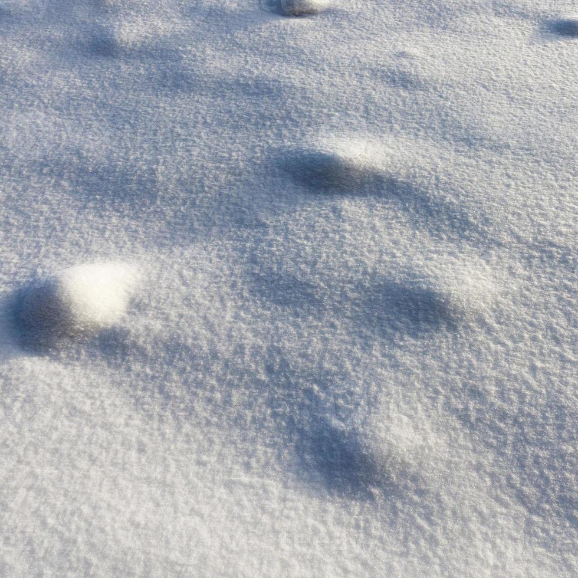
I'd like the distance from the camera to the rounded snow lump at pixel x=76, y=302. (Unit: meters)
1.51
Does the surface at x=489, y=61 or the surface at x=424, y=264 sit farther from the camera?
surface at x=489, y=61
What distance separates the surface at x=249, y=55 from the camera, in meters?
2.06
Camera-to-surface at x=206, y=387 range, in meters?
1.45
